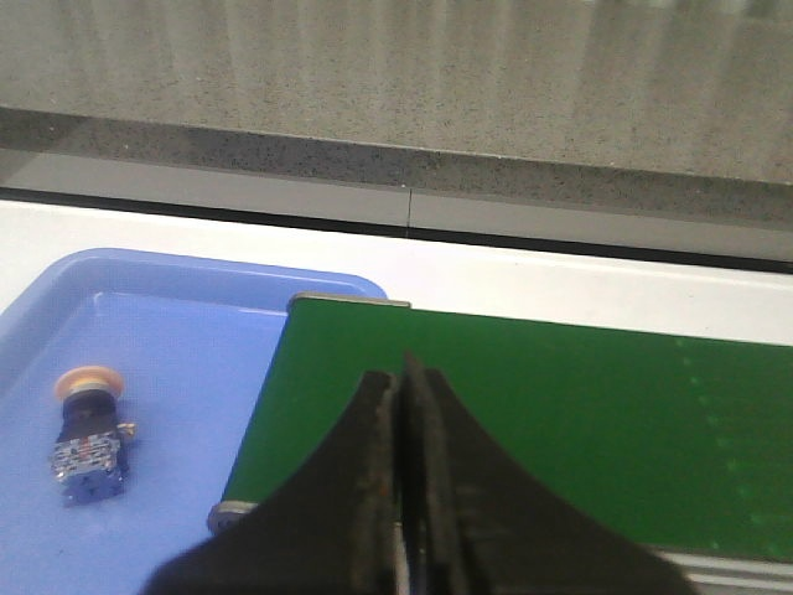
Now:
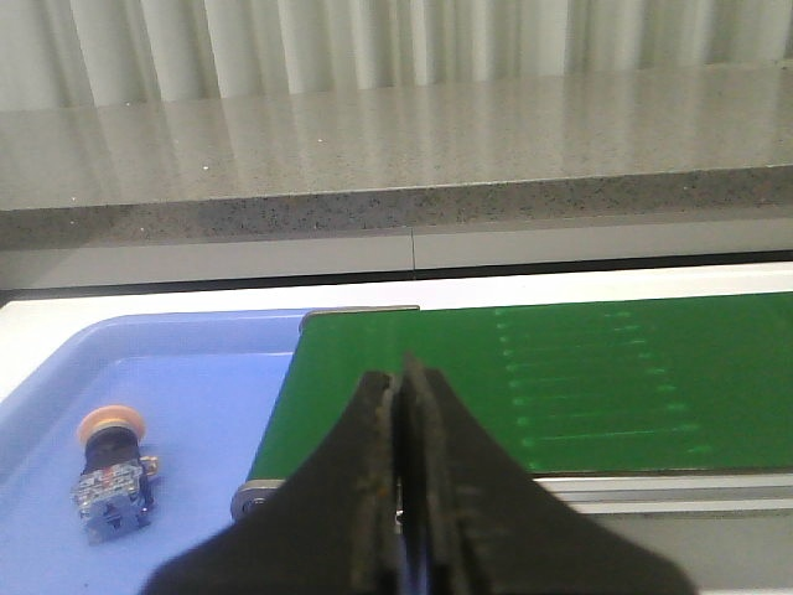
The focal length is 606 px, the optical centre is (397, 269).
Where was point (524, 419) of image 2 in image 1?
hidden
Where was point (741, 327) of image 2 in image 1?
[724, 382]
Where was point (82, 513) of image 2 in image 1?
[58, 482]
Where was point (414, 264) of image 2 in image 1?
[409, 221]
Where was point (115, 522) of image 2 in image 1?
[91, 490]
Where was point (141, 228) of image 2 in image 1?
[126, 145]
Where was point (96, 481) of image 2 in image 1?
[72, 451]
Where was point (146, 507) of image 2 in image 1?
[122, 476]
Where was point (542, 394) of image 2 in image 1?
[522, 435]
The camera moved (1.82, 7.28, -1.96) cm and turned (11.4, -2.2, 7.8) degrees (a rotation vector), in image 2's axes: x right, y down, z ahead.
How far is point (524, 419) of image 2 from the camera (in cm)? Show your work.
In image 1: hidden, so can't triangulate
Estimated depth ≈ 29.8 cm
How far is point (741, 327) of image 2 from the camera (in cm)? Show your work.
In image 1: (724, 382)
Lens distortion: small
With the camera's turn undone = (724, 382) rotated by (-11.4, 2.2, -7.8) degrees = (795, 465)
Parallax in y = 465 - 327 = 138 px
Pixels from centre = 465 - 269 = 196 px
Depth = (focal length × move down - pixels from centre × move ahead) / parallax = (606 × 7.28 - 196 × (-1.96)) / 138 = (4411.68 - (-384.16)) / 138 = 4795.84 / 138 = 34.8 cm
